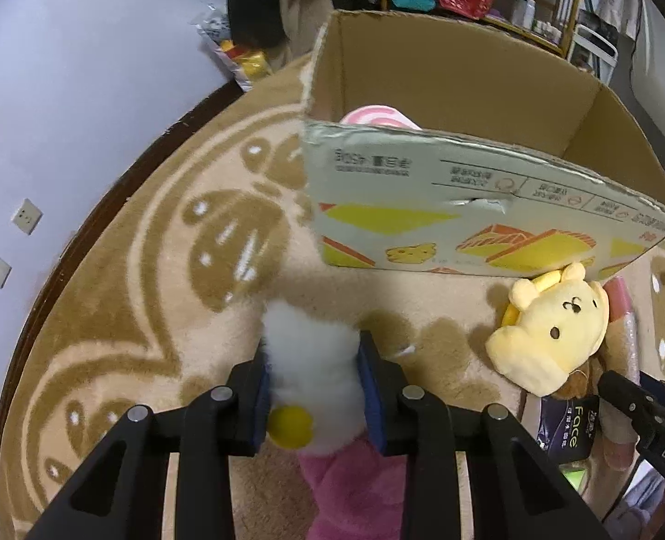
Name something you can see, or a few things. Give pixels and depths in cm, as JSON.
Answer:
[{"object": "cardboard box", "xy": [459, 223], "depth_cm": 11.7}, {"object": "rug", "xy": [135, 334], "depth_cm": 17.0}, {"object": "fluffy pink plush", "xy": [353, 486], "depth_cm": 8.9}]

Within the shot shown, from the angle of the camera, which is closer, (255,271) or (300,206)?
(255,271)

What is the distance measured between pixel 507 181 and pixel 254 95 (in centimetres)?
33.0

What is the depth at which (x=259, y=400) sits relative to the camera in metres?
0.08

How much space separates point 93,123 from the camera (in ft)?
1.82

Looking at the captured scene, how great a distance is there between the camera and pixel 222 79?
0.93 meters

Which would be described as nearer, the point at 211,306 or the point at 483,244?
the point at 483,244

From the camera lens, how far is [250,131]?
0.844 feet

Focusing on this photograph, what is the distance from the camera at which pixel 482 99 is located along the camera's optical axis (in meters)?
0.18

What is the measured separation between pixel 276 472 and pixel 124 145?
1.04 m

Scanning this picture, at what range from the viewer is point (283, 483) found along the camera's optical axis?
118 millimetres

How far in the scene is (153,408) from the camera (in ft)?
0.45

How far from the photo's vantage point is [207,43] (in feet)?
2.29

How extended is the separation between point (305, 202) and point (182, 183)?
125mm

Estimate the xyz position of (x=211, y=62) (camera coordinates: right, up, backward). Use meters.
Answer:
(-0.462, 0.817, -0.825)

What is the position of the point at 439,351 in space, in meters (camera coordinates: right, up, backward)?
(0.063, -0.047, -0.153)

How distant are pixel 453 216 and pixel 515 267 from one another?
0.257 ft

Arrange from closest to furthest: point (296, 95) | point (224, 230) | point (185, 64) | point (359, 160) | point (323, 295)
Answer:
point (359, 160), point (323, 295), point (224, 230), point (296, 95), point (185, 64)
